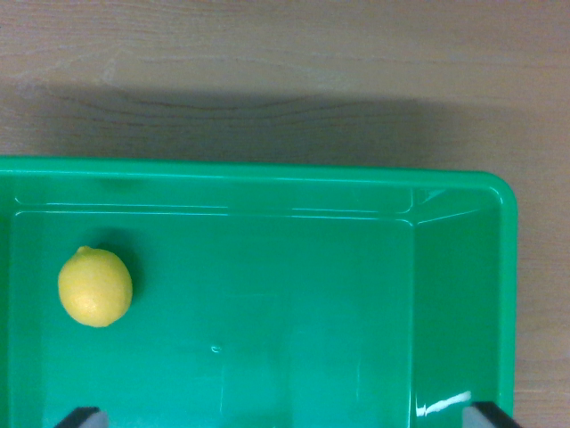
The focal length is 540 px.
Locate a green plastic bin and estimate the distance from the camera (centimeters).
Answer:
(458, 267), 40.6 centimeters

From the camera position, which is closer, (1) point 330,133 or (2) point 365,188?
(2) point 365,188

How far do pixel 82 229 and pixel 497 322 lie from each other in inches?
13.09

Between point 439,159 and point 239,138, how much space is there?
178 millimetres

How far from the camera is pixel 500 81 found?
19.17 inches

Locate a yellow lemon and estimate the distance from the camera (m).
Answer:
(94, 286), 0.412 m

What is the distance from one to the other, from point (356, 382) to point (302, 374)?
4.8 cm

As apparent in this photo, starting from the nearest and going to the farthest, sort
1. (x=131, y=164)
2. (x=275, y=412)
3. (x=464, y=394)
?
1. (x=131, y=164)
2. (x=464, y=394)
3. (x=275, y=412)

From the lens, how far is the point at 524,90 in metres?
0.488

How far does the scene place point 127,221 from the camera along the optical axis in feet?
1.523

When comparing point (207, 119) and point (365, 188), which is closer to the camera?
point (365, 188)

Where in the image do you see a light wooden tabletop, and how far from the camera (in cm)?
(285, 71), 47.4 cm

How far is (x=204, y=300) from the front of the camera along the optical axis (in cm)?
46.9

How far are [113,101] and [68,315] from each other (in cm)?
18.5

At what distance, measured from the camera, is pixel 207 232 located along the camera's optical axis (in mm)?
469

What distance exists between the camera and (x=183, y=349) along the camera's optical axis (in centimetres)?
46.7

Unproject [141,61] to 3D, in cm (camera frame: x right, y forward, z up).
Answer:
(-12.6, 46.7, 13.5)

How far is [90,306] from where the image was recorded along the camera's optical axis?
1.351 feet

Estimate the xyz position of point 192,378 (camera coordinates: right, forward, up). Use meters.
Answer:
(-0.082, 0.467, -0.135)

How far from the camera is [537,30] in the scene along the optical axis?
19.22 inches
